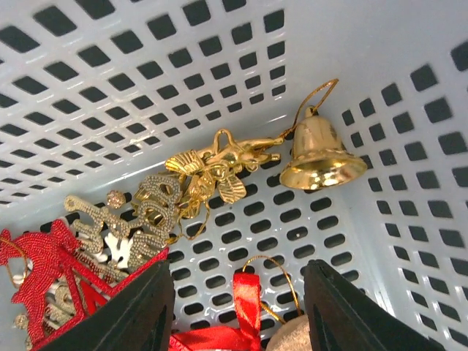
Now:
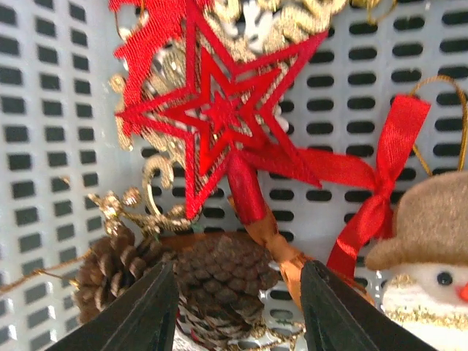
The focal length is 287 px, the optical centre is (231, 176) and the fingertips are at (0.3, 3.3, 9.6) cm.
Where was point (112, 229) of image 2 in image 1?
out of view
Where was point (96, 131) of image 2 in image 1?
out of view
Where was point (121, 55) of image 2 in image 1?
[18, 299]
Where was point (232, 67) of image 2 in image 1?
[107, 289]
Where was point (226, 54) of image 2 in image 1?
[100, 281]
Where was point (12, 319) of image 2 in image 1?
out of view
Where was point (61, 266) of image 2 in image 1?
out of view
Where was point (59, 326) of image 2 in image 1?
out of view
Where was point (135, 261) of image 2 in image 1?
out of view
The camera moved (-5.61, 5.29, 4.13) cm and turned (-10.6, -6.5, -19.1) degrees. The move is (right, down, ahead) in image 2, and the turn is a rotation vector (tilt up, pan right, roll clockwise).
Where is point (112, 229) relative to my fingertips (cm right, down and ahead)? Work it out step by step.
In image 1: out of view, so can't triangulate
Depth ~ 13.0 cm
Right of the camera = (x - centre x) * depth / focal length = (112 - 231) * 13.0 / 287 = -5.4 cm
Down from the camera = (y - centre y) * depth / focal length = (229 - 176) * 13.0 / 287 = 2.4 cm
From the fingertips = (right, down, depth) - fingertips = (-5.4, 2.4, 13.0) - (0.3, 3.3, 9.6) = (-5.7, -0.9, 3.4) cm
If I closed now, would that point be between the fingertips? no
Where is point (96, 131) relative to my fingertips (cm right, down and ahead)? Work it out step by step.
In image 1: out of view, so can't triangulate
Depth ~ 13.2 cm
Right of the camera = (x - centre x) * depth / focal length = (96 - 231) * 13.2 / 287 = -6.2 cm
Down from the camera = (y - centre y) * depth / focal length = (131 - 176) * 13.2 / 287 = -2.1 cm
From the fingertips = (right, down, depth) - fingertips = (-6.2, -2.1, 13.2) - (0.3, 3.3, 9.6) = (-6.5, -5.4, 3.6) cm
If I closed now, would that point be between the fingertips? no
